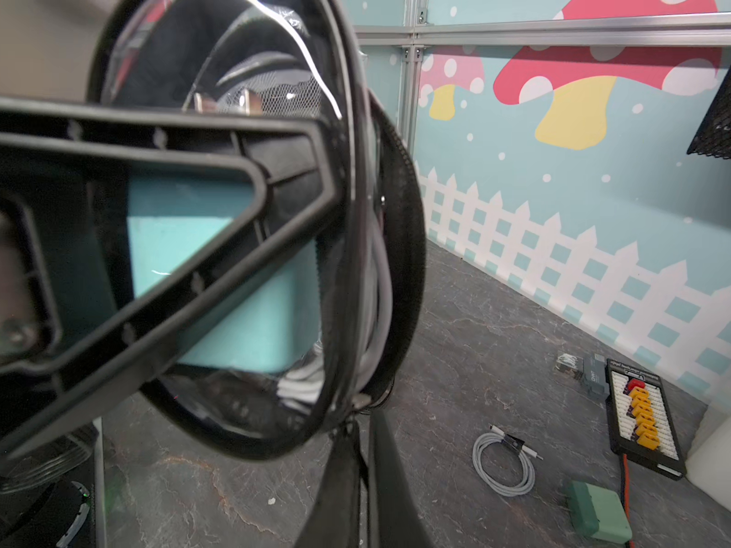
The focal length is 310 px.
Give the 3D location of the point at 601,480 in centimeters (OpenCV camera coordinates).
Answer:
(28.2, 23.1, 38.1)

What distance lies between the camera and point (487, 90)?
23.72 inches

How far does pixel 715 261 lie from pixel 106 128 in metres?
0.653

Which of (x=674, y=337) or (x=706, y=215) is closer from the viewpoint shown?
(x=706, y=215)

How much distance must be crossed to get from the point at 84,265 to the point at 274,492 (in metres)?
0.385

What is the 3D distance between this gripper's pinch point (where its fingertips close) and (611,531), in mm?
390

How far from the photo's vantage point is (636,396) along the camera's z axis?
43.9cm

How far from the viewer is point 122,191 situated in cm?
6.5

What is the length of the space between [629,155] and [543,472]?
0.442 metres

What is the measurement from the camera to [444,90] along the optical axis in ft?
2.227

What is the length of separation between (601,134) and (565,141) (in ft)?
0.169

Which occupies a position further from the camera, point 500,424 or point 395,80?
point 395,80

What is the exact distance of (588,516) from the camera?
331 mm

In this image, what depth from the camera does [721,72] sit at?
0.376 meters

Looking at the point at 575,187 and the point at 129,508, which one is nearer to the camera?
the point at 129,508

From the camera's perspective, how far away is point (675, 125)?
1.379 ft

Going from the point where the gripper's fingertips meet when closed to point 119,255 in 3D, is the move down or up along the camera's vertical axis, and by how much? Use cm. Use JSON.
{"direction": "up", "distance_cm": 5.2}

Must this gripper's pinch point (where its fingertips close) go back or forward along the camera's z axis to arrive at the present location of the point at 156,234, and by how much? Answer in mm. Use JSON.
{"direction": "back", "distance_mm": 31}

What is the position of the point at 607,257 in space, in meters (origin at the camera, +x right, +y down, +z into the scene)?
(0.415, -0.027, 0.535)

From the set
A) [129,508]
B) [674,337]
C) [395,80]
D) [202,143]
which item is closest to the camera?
[202,143]

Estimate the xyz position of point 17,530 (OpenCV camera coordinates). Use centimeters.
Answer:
(-28.5, 19.6, 24.9)

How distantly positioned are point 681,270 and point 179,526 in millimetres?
731

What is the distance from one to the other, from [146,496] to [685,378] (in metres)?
0.782

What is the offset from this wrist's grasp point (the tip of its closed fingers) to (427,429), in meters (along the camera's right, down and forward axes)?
(0.085, 0.148, 0.326)

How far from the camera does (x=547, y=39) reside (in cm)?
47.4

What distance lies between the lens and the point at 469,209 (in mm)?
727

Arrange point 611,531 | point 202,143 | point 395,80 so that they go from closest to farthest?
point 202,143 < point 611,531 < point 395,80
